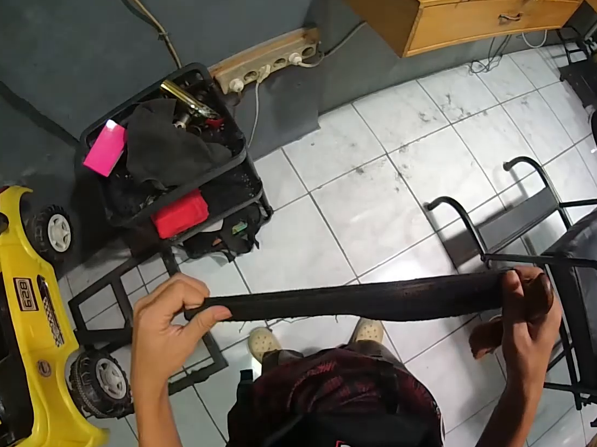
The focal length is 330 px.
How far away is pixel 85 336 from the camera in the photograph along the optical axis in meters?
1.222

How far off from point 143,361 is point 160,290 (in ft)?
0.233

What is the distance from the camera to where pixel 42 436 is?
381 millimetres

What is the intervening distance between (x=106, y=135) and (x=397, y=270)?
1.089 meters

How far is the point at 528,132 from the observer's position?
4.565ft

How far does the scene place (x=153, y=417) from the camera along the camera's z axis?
269 mm

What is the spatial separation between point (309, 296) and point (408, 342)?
1.024 m

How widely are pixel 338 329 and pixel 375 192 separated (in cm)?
56.3

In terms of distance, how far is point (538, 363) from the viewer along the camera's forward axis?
0.759ft

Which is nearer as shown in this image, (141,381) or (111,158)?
(141,381)

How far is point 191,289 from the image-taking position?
10.98 inches

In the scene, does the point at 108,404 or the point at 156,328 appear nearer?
the point at 156,328

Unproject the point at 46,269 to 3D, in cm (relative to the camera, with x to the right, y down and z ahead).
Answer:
(-58.5, 8.5, 60.9)

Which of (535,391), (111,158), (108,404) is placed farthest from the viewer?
(111,158)

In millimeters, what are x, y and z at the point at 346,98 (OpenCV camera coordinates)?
(208, -549, 1377)

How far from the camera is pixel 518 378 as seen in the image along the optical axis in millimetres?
243

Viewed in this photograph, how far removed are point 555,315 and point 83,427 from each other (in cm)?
76.7

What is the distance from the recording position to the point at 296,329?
1.229 m

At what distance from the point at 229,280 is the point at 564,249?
1.200 metres

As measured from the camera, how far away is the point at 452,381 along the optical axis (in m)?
1.086

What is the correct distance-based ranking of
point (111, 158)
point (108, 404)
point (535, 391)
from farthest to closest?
point (111, 158) > point (108, 404) > point (535, 391)

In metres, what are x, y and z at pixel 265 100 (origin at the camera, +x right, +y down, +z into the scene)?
(-0.104, -0.407, 1.045)
